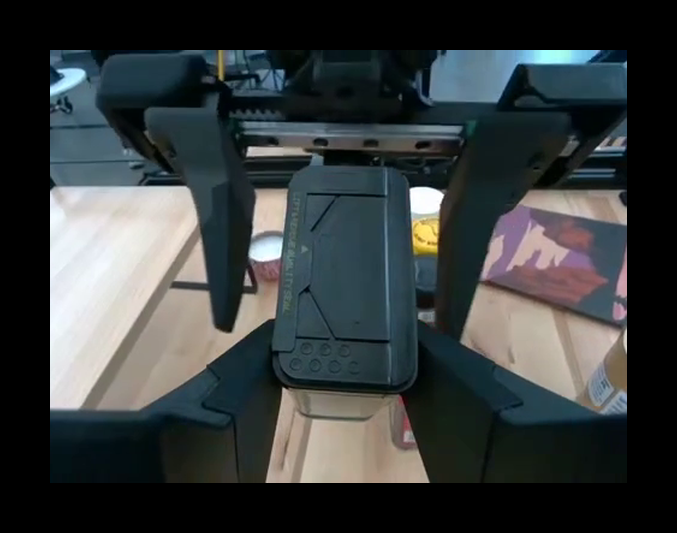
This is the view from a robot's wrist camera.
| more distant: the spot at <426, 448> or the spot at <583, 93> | The spot at <583, 93>. |
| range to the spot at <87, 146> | 2566 millimeters. |
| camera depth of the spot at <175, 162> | 145 millimeters. |
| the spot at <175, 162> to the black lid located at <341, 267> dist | 94 millimeters. |
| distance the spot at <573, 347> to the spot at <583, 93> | 323 millimeters. |
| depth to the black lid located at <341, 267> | 89 millimeters. |
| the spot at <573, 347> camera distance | 383 millimeters. |
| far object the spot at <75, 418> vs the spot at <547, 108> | The spot at <547, 108>. |
